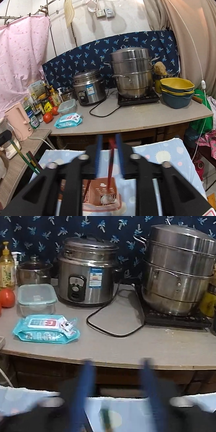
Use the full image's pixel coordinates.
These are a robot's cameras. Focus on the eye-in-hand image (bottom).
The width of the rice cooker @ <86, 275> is 22 centimeters.
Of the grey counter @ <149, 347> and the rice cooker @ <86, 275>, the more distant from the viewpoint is the rice cooker.
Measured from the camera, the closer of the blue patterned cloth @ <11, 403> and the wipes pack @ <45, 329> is the blue patterned cloth.
